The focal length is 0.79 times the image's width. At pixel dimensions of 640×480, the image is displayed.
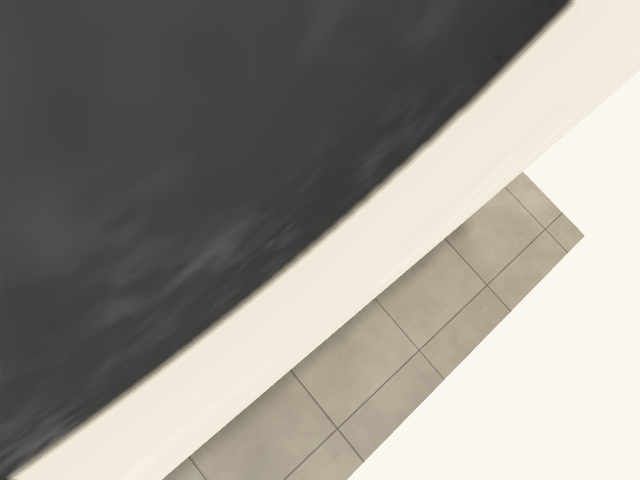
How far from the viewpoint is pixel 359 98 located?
231mm

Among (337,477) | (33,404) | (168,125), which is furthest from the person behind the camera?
(337,477)

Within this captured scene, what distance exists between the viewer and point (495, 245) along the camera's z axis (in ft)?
5.018

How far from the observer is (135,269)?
21.1cm

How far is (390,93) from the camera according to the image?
257 millimetres

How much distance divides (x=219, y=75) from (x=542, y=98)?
0.116m

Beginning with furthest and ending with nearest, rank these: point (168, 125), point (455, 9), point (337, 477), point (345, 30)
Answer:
point (337, 477) → point (455, 9) → point (345, 30) → point (168, 125)

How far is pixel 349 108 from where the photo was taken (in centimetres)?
23.3

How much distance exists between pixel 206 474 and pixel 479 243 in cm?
97.3

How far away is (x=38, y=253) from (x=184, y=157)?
51 millimetres

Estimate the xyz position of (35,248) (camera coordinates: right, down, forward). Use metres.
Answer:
(-0.081, 0.002, 0.145)

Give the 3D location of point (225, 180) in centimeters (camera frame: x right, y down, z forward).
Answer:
(-3.7, -2.3, 20.0)

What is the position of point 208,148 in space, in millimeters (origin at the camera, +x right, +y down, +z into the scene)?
(-37, -30, 169)

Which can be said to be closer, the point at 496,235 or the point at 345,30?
the point at 345,30

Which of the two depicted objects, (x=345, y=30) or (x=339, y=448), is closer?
(x=345, y=30)

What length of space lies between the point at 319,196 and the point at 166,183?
169 millimetres

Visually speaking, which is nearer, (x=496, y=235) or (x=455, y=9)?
(x=455, y=9)

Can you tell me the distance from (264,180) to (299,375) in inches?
43.06

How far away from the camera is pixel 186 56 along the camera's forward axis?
12.2 cm

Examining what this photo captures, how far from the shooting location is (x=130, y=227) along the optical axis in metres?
0.176

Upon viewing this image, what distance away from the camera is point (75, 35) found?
0.312ft

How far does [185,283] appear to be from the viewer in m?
0.278

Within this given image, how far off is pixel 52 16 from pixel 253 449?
1214mm
